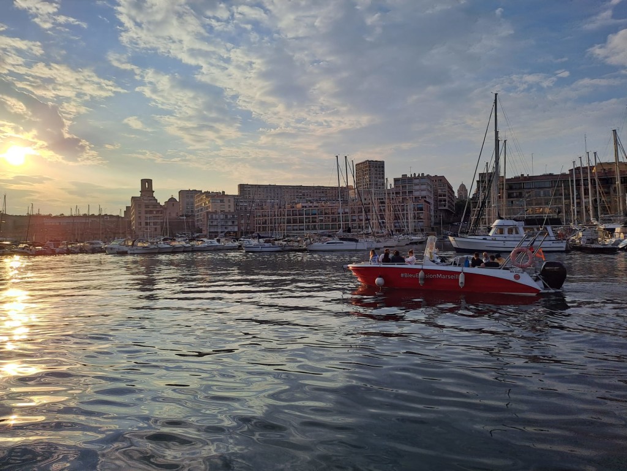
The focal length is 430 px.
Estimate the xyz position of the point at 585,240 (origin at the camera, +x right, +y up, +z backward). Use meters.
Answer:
(37.07, -0.71, -58.19)

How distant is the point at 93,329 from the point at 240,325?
4.51 meters

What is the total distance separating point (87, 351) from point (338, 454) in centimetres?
787

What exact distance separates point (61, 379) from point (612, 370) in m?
10.8

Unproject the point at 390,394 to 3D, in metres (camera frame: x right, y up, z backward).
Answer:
(1.31, -2.71, -7.30)

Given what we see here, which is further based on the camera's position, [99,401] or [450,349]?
[450,349]

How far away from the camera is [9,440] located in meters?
5.64

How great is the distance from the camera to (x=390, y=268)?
21109 millimetres

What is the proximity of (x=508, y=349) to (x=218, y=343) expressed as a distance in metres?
7.22

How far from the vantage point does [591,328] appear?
1226cm

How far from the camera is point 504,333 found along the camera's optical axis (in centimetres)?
1190

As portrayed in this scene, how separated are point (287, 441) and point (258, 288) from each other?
1896 centimetres

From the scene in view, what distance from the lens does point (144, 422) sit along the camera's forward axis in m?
6.20

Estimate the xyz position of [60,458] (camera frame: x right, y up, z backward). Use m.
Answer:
(-3.07, -2.70, -5.19)

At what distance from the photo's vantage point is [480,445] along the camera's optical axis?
543 centimetres

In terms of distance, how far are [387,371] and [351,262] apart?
3619cm

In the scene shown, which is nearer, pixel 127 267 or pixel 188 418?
pixel 188 418

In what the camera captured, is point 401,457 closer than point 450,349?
Yes

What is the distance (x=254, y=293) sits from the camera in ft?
72.5

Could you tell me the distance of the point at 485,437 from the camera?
5645mm

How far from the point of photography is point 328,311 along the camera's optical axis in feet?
52.8

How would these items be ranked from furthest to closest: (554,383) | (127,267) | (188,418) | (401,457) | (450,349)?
1. (127,267)
2. (450,349)
3. (554,383)
4. (188,418)
5. (401,457)

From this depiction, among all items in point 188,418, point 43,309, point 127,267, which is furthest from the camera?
point 127,267
